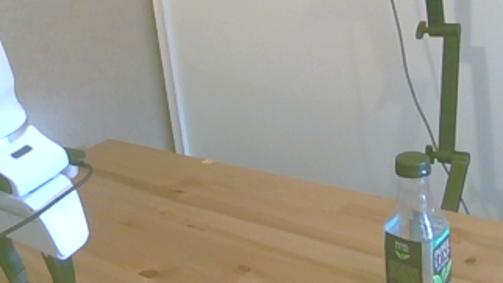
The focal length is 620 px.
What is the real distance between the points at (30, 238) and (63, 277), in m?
0.059
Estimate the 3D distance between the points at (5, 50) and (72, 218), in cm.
17.6
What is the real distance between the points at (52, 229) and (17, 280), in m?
0.181
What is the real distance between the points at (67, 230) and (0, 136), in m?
0.112
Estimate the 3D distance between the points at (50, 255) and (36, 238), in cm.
2.6
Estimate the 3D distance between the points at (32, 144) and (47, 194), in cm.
5.6
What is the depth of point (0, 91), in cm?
59.2
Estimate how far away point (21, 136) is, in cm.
61.4
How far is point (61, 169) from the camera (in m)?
0.600
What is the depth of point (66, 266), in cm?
64.9
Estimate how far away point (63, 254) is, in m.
0.597
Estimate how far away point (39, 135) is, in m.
0.629
